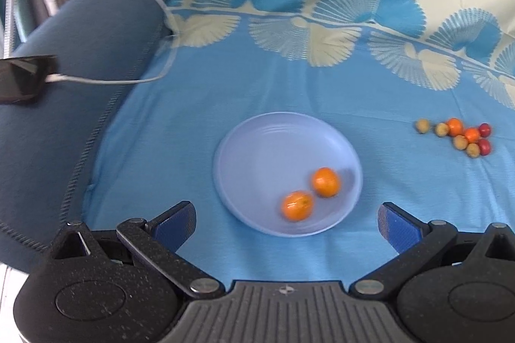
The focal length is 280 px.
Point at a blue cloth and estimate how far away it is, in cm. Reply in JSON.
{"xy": [107, 32], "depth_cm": 34.9}
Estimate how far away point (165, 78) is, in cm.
46.6
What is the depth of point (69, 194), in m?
0.266
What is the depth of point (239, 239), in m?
0.313
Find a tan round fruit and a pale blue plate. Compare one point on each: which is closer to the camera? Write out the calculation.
Tan round fruit: at (460, 142), depth: about 44.6 cm
Pale blue plate: at (270, 155), depth: about 39.3 cm
Comparison: 39.3 < 44.6
Closer to the camera: pale blue plate
